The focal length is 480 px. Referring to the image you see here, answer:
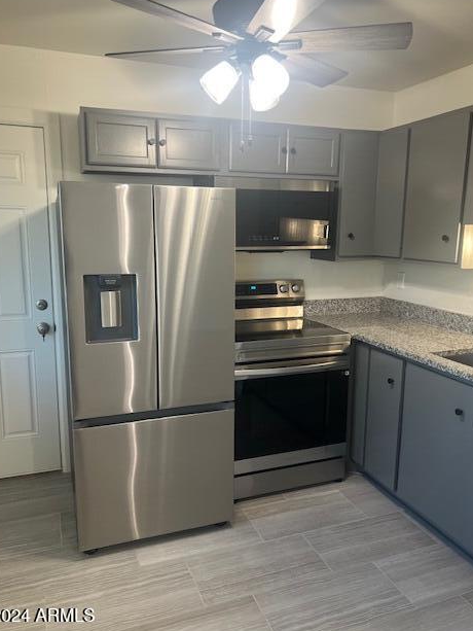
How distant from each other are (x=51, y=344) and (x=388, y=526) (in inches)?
86.4

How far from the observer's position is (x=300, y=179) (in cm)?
290

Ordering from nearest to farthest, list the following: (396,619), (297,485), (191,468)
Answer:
(396,619), (191,468), (297,485)

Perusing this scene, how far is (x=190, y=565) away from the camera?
2.26 meters

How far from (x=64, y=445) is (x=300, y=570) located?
168cm

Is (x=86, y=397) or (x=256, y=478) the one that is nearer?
(x=86, y=397)

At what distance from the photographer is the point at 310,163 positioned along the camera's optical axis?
2962mm

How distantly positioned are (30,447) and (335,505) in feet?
6.24

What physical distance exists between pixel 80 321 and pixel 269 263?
4.97ft

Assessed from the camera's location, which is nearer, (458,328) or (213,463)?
(213,463)

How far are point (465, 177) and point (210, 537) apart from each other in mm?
2294

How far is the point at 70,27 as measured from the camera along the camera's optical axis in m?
2.33

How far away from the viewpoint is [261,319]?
3160 mm

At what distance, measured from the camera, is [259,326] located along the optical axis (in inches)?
119

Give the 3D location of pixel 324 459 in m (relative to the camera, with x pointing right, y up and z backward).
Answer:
(0.53, -0.87, -2.92)

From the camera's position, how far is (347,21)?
222 centimetres

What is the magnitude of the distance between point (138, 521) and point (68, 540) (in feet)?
1.30

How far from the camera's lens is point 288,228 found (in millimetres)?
2875

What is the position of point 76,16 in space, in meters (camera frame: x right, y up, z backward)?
(-0.74, 1.37, -2.21)

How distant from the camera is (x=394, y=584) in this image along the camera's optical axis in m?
2.14

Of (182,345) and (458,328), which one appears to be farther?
(458,328)

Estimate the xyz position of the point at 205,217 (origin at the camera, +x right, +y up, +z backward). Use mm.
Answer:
(-148, 460, -2268)

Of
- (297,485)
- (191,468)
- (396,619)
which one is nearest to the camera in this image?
(396,619)
